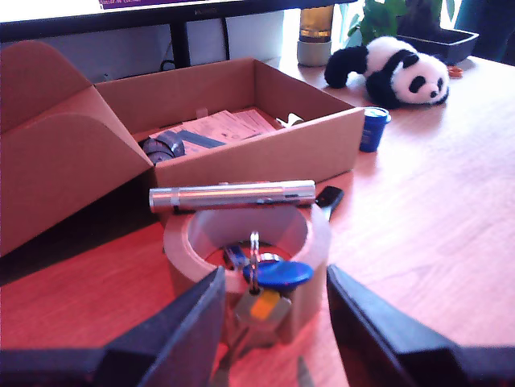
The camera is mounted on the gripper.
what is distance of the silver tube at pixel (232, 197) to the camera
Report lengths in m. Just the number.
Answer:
0.237
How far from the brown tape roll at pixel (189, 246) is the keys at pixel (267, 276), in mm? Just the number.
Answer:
57
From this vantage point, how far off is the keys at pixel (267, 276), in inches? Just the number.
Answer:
7.3
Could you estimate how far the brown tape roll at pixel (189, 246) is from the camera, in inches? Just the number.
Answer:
8.5
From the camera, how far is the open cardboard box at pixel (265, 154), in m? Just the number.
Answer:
0.302
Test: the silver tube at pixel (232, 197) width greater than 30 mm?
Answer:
no
